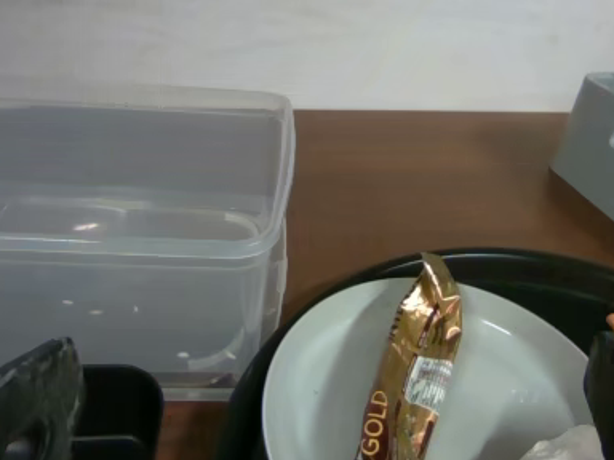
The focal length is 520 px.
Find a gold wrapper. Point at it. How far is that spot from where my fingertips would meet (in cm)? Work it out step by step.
Where the fingertips would meet: pixel (333, 363), depth ≈ 9.5 cm
Gold wrapper: pixel (421, 355), depth ≈ 28.0 cm
Ahead = object depth − fingertip depth = 28.0 − 9.5 = 18.5 cm
Right of the fingertips ≈ 4.6 cm
Down from the fingertips ≈ 6.1 cm
Distance = √(ahead² + right² + down²) = √(18.5² + 4.6² + 6.1²) = 20.0 cm
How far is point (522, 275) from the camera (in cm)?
37.5
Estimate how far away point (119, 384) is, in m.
0.238
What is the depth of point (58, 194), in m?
0.421
